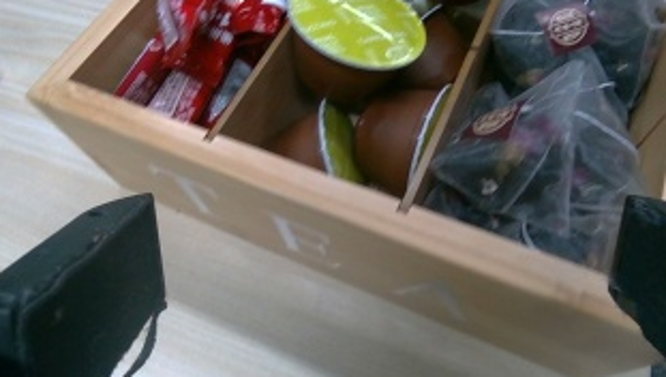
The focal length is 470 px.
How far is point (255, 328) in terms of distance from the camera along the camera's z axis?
0.202 metres

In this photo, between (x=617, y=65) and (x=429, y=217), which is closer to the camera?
(x=429, y=217)

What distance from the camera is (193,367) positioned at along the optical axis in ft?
0.648

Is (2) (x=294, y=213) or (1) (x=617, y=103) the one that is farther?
(1) (x=617, y=103)

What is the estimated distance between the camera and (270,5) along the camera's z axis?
19.0 centimetres

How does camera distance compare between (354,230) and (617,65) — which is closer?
(354,230)

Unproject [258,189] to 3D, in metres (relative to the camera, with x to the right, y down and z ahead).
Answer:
(-0.024, 0.000, 0.151)

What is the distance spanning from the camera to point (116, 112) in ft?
0.549

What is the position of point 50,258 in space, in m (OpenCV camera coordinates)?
(-0.039, 0.010, 0.065)

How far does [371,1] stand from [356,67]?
0.038 meters

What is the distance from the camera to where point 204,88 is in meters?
0.205

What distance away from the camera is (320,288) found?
0.682ft

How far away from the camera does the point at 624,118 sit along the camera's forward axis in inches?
7.38

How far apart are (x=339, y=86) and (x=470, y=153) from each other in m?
0.057

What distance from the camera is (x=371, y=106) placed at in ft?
0.615

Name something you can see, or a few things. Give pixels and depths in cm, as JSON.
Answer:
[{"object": "wooden tea box", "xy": [405, 251], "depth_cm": 14.1}]

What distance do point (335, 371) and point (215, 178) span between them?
9.3 centimetres

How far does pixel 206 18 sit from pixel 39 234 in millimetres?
141
